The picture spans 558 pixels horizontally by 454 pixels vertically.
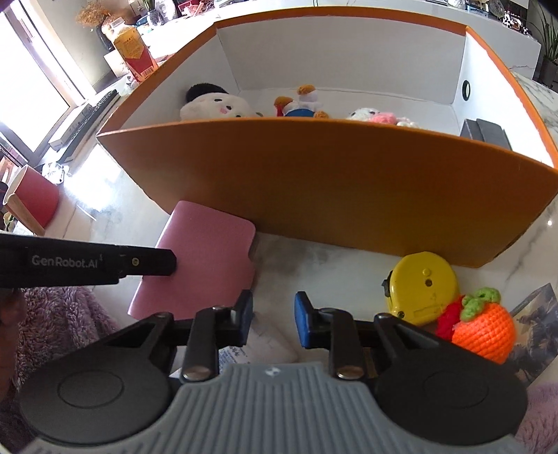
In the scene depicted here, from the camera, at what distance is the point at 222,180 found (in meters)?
0.162

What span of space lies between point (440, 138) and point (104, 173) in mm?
414

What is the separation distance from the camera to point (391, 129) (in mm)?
90

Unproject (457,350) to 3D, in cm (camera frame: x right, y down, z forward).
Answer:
(5.2, 3.3, 5.6)

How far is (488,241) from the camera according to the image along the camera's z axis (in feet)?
0.413

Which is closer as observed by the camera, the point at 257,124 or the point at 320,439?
the point at 320,439

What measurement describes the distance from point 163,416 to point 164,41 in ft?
7.420

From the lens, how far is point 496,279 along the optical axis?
152 mm

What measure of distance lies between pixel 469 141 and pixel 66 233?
1.446 ft

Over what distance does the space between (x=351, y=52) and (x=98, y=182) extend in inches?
15.11

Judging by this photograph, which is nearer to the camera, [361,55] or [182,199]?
[182,199]

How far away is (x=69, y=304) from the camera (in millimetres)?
164

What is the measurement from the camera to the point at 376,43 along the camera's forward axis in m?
0.212

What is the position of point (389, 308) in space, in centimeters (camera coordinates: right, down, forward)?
(7.8, 5.0, 16.3)

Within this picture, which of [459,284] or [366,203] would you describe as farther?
[459,284]

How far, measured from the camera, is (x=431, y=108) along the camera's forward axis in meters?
0.245

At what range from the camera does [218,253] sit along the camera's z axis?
0.612ft

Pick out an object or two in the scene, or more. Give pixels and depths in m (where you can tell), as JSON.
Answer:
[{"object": "yellow tape measure", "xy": [422, 288], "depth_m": 0.149}, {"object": "white paper packet", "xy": [269, 342], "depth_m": 0.174}, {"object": "printed card", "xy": [534, 332]}, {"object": "crocheted orange fruit", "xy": [483, 330], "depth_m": 0.097}, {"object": "notebook", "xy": [206, 258], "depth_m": 0.183}]
